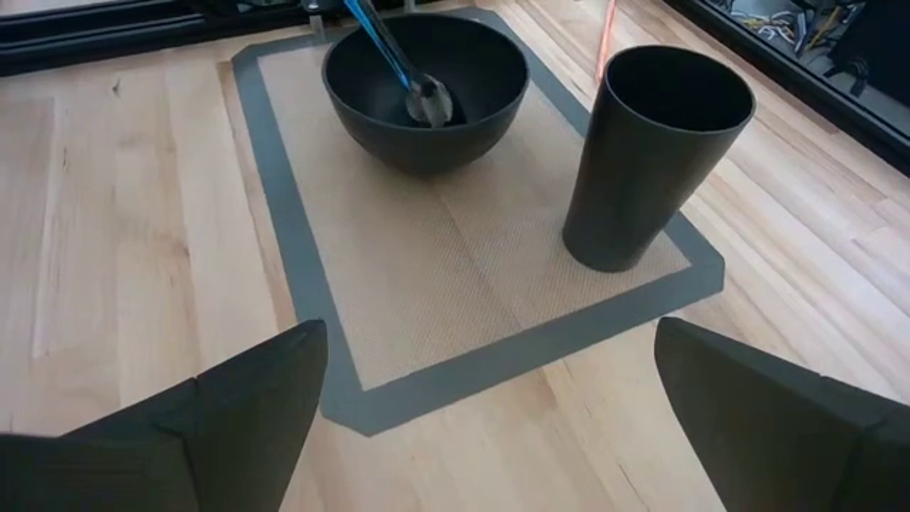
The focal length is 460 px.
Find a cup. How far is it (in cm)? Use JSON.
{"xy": [651, 154], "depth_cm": 23.1}
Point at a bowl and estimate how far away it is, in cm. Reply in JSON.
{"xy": [424, 151], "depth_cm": 30.9}
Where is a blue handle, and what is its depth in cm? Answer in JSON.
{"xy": [377, 40], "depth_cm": 35.8}
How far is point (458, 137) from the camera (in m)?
0.300
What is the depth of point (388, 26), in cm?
37.4
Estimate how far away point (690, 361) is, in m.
0.093
